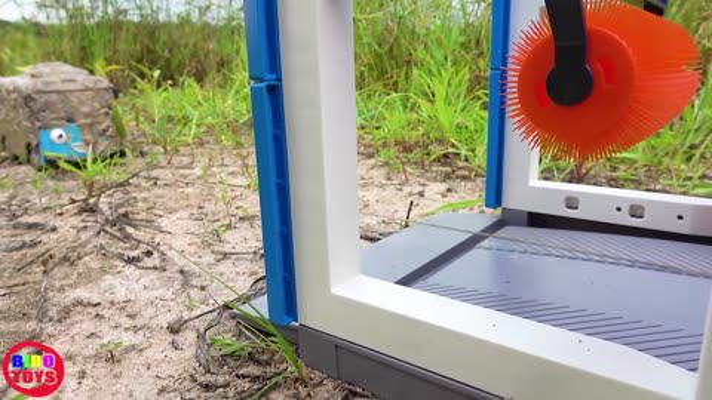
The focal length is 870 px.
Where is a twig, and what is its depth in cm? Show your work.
Pixel: (103, 190)
Edges: (45, 209), (147, 169)
Size in pixels = sqrt((147 - 45)^2 + (209 - 169)^2) = 110 px
True size ≈ 11.0 cm
Depth = focal length * true size / size in pixels = 870 * 11.0 / 110 = 87.0 cm
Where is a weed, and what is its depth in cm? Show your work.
Pixel: (255, 334)
Edges: (174, 249), (303, 380)
Size in pixels = sqrt((303 - 174)^2 + (380 - 249)^2) = 184 px
True size ≈ 12.9 cm
Depth = focal length * true size / size in pixels = 870 * 12.9 / 184 = 61.0 cm
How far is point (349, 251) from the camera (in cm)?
58.6
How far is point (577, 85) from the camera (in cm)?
51.5
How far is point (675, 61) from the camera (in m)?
0.521
